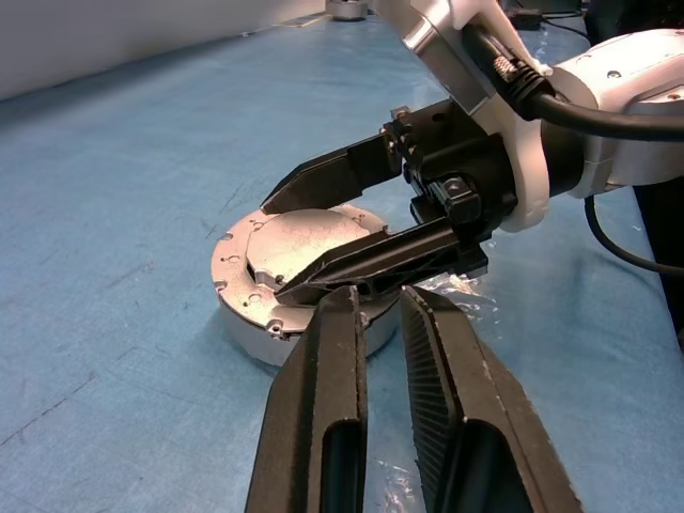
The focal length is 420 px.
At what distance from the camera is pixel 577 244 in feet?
0.884

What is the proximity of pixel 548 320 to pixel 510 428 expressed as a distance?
0.178 meters

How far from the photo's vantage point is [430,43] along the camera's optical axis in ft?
0.408

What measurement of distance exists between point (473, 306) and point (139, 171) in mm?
297

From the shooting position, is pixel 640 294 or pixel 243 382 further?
pixel 640 294

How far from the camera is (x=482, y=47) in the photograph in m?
0.116

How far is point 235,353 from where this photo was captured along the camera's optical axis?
7.93 inches

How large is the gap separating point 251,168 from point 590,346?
284 mm

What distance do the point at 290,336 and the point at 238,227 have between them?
2.81 inches

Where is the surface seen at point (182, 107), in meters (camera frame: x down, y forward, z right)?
(-0.182, 0.493, -0.190)

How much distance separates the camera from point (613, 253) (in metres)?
0.256

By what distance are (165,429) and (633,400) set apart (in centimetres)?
20.0

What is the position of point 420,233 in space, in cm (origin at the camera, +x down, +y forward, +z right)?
(-1.0, 15.9, 3.0)

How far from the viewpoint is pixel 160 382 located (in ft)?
0.619

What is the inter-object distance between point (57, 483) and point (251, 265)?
0.110 metres

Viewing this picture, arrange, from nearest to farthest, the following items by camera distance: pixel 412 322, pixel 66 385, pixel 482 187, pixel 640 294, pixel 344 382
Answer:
pixel 344 382, pixel 412 322, pixel 482 187, pixel 66 385, pixel 640 294

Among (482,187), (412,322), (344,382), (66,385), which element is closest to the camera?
(344,382)

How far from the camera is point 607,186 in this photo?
16.8 centimetres

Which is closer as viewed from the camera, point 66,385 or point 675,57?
point 675,57

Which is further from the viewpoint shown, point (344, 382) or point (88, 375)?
point (88, 375)

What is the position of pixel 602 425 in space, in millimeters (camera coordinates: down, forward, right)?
(68, 171, 108)

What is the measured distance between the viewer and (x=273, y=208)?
0.217m

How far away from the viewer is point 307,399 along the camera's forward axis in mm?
66
